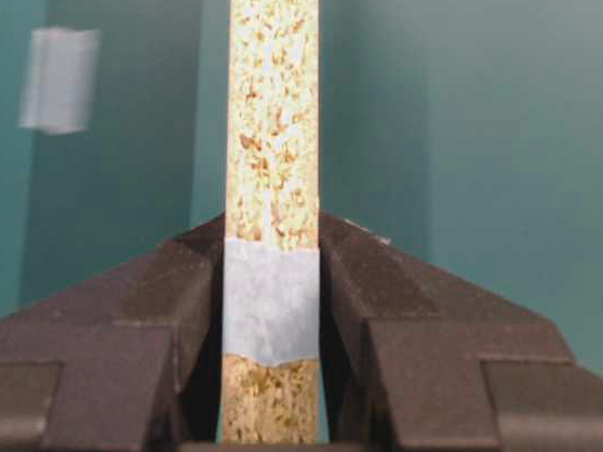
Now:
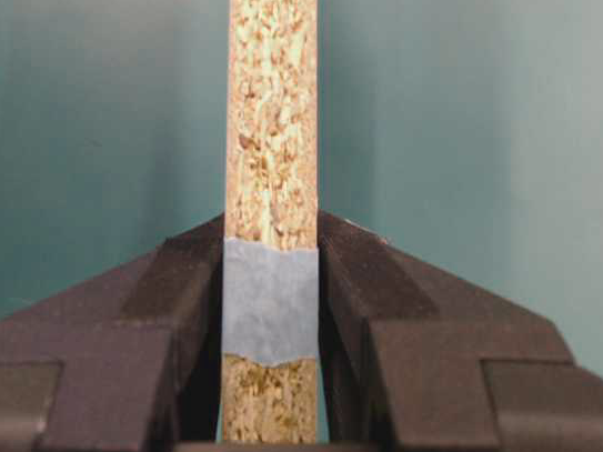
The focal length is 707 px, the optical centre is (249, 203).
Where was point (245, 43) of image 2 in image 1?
moved
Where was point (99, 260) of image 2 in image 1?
[380, 232]
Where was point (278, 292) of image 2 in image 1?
moved
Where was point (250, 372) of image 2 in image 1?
moved
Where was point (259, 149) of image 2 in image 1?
moved
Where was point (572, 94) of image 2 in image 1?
out of view
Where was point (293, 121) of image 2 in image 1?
moved
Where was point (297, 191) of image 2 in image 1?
moved
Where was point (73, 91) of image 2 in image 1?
[339, 67]
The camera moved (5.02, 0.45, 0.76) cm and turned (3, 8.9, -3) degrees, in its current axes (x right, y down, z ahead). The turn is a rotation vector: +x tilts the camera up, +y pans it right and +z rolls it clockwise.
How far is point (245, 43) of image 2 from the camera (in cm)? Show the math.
Match in image 1: it moved, so can't triangulate
Depth by eye ≈ 13.5 cm
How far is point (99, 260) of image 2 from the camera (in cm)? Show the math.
Match in image 1: (380, 232)
Lens distortion: small
Corrected for the turn = (380, 232) rotated by (-3, -8.9, 3) degrees = (266, 272)
Disparity in x = 266 - 99 = 167 px
Pixels from centre = 266 - 249 = 17 px
Depth = (focal length × move right - pixels from centre × move ahead) / disparity = (707 × 5.02 - 17 × 0.76) / 167 = (3549.14 - 12.92) / 167 = 3536.22 / 167 = 21.2 cm
